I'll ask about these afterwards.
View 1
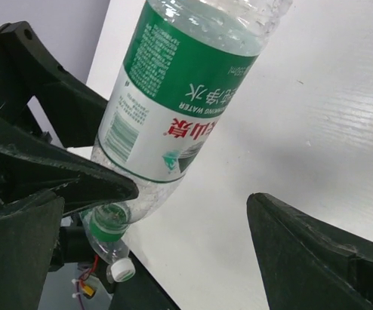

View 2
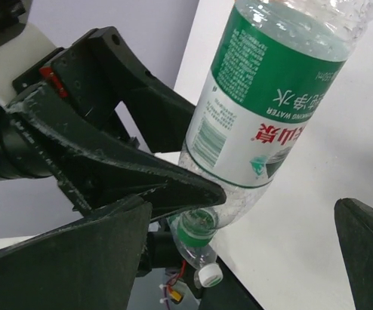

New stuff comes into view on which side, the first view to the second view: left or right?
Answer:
left
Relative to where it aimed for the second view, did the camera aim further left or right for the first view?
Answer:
right
